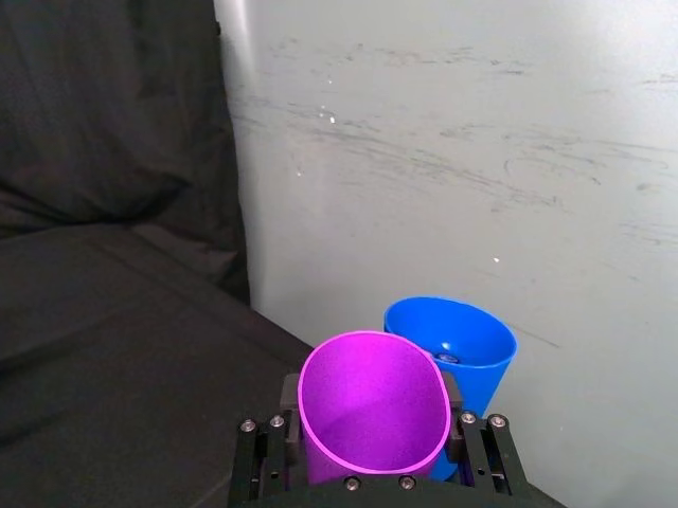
purple cup (x, y) - column 371, row 407
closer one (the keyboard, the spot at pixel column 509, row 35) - can't see any keyboard
